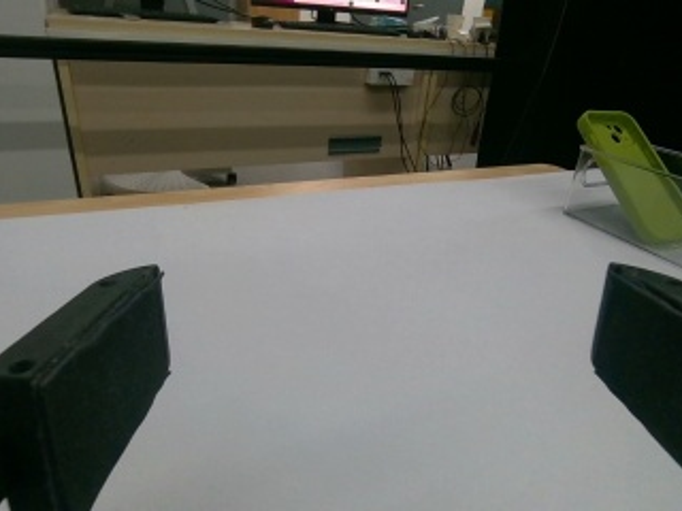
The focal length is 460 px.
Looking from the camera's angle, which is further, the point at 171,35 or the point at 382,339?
the point at 171,35

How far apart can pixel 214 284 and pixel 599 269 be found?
31.3 cm

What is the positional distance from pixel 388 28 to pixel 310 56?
31.28 inches

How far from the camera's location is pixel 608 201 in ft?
1.512

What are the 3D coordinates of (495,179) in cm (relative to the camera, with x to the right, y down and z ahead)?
(19.8, -9.7, 60.0)

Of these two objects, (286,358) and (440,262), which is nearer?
(286,358)

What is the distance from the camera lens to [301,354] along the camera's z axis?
0.264 meters

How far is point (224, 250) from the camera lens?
370mm

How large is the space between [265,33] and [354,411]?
1.401m

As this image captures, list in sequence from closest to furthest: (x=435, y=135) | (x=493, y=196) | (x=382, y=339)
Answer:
(x=382, y=339)
(x=493, y=196)
(x=435, y=135)

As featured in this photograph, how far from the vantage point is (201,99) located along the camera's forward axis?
54.49 inches

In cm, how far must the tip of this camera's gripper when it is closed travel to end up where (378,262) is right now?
25.8

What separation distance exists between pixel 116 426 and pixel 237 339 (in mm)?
200

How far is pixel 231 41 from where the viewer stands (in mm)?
1337

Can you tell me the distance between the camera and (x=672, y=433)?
0.261ft

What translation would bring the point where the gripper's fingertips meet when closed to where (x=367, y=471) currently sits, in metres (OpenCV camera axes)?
(0.005, 0.085, 0.084)

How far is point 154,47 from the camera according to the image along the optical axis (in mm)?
999

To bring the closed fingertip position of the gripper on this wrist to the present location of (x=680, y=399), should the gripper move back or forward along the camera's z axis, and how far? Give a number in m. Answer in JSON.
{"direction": "back", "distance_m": 0.036}

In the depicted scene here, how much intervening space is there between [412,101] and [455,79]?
0.190m

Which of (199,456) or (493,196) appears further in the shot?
(493,196)

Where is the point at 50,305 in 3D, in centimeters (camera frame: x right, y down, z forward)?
(-18.3, 3.2, 28.5)

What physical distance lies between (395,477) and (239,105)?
140.8 cm

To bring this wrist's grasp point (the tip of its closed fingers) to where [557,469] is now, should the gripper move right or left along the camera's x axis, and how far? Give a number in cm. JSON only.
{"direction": "right", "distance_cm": 8.9}

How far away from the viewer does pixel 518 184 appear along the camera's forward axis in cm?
59.5

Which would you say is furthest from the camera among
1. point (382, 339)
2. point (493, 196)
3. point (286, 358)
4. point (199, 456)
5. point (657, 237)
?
point (493, 196)

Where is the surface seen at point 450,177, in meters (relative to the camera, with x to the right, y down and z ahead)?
(0.156, -0.111, 0.667)

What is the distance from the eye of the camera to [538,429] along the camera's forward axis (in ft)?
0.744
